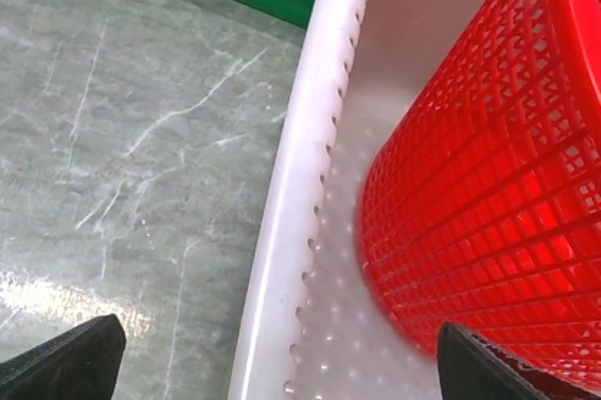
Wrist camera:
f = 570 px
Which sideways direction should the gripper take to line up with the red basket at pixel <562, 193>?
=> right
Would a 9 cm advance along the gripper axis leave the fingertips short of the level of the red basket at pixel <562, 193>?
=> no
